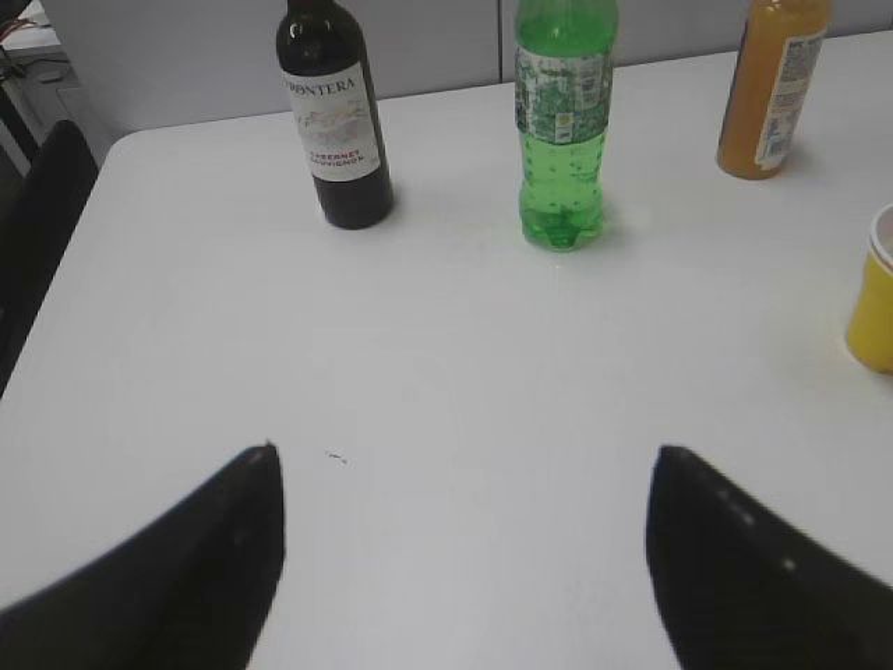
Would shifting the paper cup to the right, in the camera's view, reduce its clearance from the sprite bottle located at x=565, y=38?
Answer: No.
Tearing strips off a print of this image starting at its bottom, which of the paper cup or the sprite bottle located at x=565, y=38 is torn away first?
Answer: The paper cup.
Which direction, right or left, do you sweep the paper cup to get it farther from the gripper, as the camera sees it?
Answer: Right.
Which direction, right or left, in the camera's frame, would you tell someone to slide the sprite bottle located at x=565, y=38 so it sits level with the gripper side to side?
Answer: Left.
